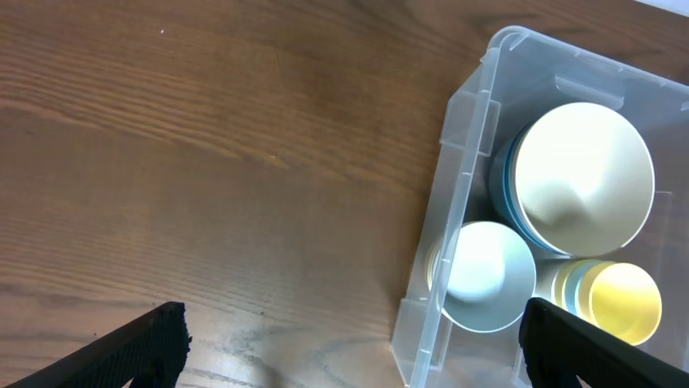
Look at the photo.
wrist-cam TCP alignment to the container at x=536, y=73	214 millimetres to the right / 23 millimetres up
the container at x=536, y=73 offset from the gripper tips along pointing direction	338 millimetres
